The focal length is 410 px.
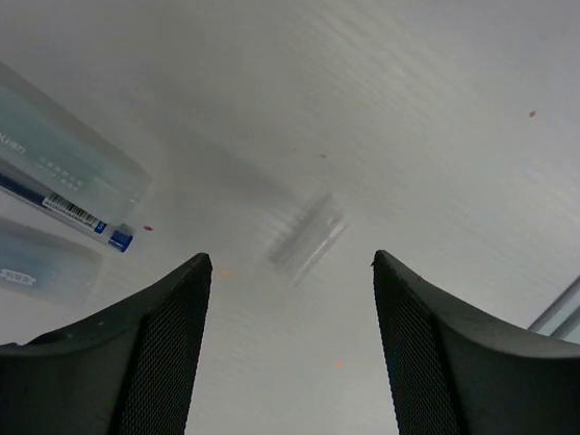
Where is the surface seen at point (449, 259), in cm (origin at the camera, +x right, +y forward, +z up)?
(8.0, 20.5, -2.1)

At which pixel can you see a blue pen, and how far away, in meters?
(48, 200), 0.164 meters

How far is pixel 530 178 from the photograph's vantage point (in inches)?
7.57

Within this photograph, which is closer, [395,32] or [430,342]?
[430,342]

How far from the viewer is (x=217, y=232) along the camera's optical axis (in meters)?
0.183

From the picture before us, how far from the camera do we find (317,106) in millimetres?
167

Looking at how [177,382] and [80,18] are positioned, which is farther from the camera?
[80,18]

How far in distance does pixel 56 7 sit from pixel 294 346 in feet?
0.590

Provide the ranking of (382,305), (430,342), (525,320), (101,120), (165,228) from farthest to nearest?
(525,320)
(165,228)
(101,120)
(382,305)
(430,342)

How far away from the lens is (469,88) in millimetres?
171

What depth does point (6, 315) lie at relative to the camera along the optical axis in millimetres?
187

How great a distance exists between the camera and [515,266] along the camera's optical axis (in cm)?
21.2

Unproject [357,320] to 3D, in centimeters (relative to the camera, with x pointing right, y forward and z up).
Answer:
(3.5, 21.2, -5.3)

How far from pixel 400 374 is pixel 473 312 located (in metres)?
0.032

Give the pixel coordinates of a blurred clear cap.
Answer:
[308,234]

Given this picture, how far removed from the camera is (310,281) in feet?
0.655

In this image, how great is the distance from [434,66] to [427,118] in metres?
0.021

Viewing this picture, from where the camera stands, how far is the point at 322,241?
0.629 feet

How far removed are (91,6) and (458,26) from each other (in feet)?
0.459
